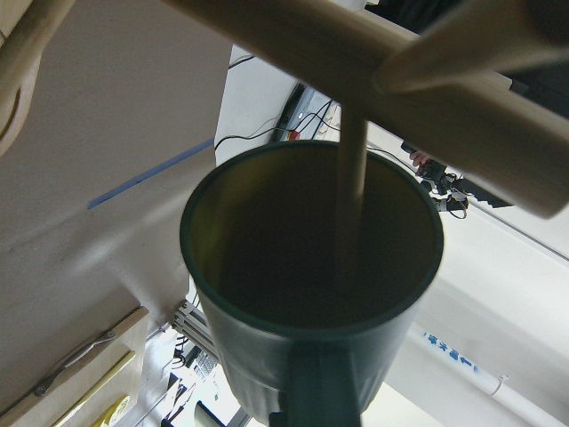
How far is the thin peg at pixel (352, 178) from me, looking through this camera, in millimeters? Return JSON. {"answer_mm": 131}
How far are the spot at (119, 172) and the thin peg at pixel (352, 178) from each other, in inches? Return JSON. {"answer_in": 13.5}
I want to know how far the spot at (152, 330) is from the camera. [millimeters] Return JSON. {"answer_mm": 735}
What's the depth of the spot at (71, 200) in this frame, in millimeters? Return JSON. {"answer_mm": 381}
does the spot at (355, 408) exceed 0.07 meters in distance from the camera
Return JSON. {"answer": true}
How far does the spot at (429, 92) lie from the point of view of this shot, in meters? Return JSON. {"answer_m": 0.106}
